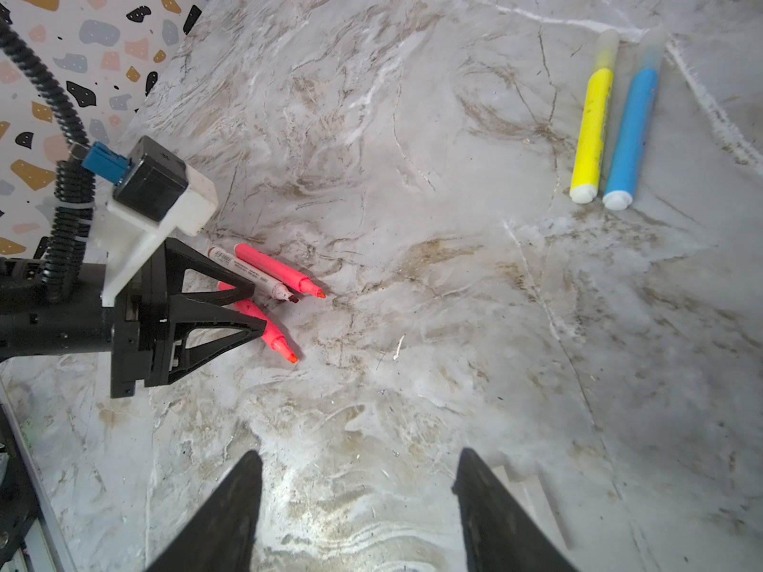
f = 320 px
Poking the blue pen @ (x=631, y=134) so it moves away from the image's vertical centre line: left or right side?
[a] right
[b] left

[b]

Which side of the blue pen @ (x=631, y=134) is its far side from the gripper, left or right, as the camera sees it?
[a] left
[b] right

[b]

